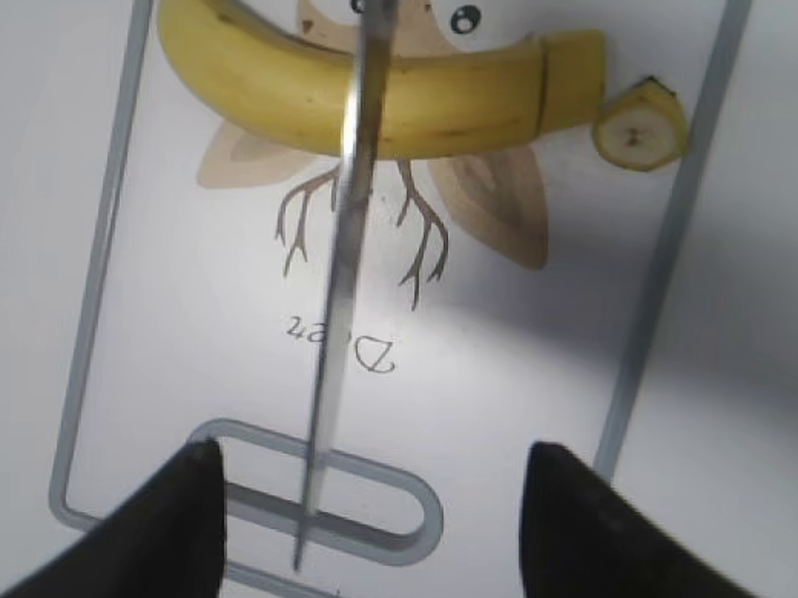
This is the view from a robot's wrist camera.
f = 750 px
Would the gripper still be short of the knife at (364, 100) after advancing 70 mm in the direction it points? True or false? true
